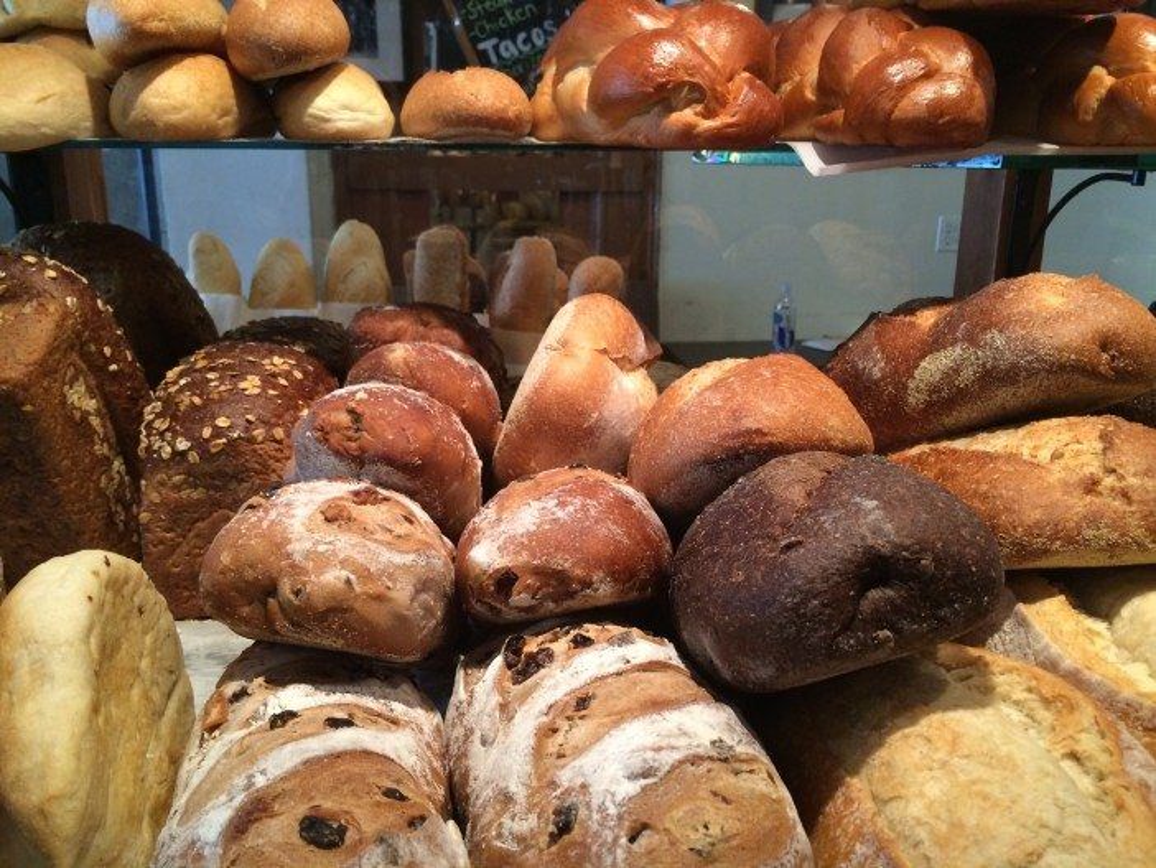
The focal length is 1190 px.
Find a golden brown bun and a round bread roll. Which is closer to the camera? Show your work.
Golden brown bun: pixel (186, 101), depth ≈ 72.4 cm
Round bread roll: pixel (829, 572), depth ≈ 51.2 cm
Depths: 51.2 < 72.4
Answer: round bread roll
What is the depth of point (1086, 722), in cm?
53.9
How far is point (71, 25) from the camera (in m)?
0.801
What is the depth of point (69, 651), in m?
0.519
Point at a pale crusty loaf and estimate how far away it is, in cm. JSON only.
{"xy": [333, 572], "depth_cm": 55.7}
